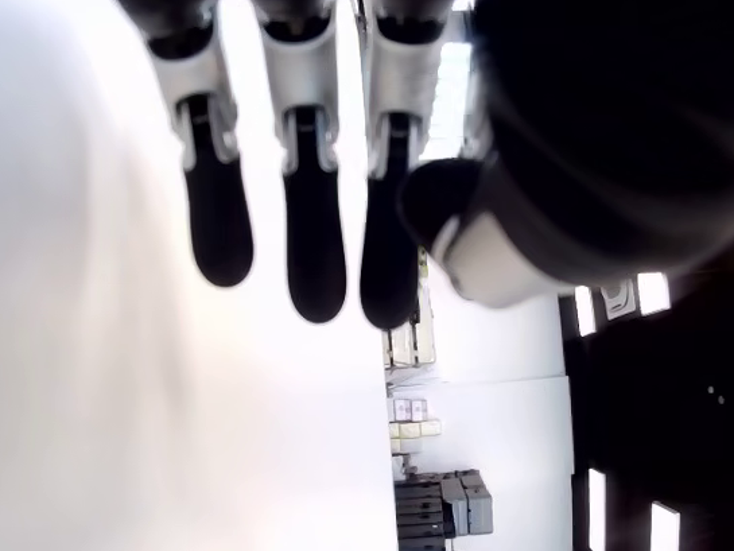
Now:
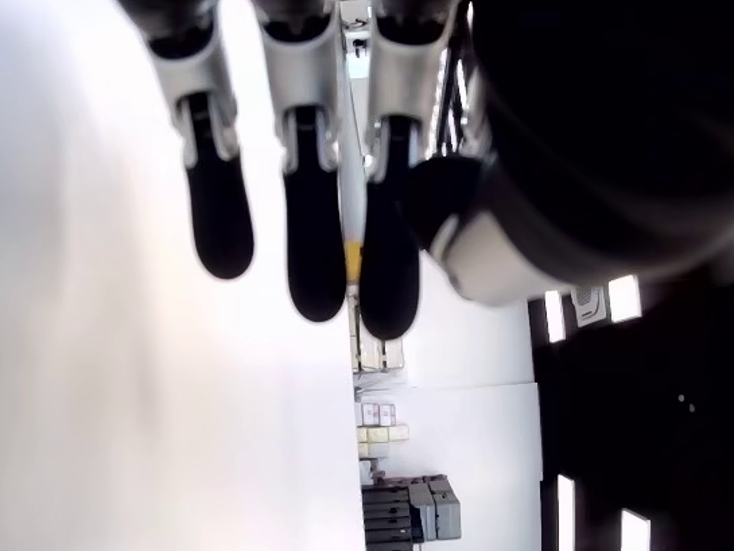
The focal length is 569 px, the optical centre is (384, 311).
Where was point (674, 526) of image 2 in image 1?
[704, 519]
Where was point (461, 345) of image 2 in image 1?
[492, 340]
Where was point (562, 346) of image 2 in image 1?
[592, 340]
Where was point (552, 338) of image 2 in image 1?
[583, 332]
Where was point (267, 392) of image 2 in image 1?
[296, 391]
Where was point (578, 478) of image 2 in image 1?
[610, 471]
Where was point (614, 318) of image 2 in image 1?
[643, 311]
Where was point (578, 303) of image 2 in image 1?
[608, 296]
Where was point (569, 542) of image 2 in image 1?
[599, 536]
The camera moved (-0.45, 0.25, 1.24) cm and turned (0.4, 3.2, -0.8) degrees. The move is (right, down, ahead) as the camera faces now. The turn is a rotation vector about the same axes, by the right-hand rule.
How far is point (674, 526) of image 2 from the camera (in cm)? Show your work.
Match in image 1: (704, 519)
Lens distortion: too large to triangulate
Estimated depth ≈ 266.4 cm
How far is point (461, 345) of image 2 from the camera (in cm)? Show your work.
Match in image 1: (492, 340)
Lens distortion: small
With the camera's turn undone = (492, 340) rotated by (-0.4, -3.2, 0.8) degrees = (459, 345)
Parallax in x = 459 - 461 = -2 px, too small to triangulate
Estimated depth ≈ 421.0 cm
